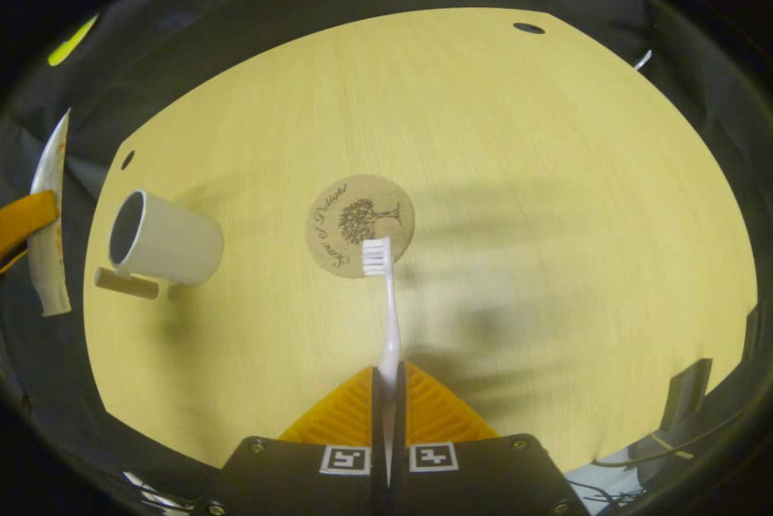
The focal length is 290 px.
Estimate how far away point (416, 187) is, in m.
0.241
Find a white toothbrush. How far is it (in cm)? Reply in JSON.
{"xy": [376, 247], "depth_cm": 15.8}
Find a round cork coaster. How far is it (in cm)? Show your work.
Location: (361, 210)
Endpoints: (308, 246), (411, 201)
Size in the image = √((411 - 308)² + (246 - 201)²) = 112 px
Physical size ≈ 10.0 cm
Depth = focal length · physical size / size in the image = 290 · 10.0 / 112 = 25.9 cm
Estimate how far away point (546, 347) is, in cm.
19.0
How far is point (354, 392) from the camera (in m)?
0.121
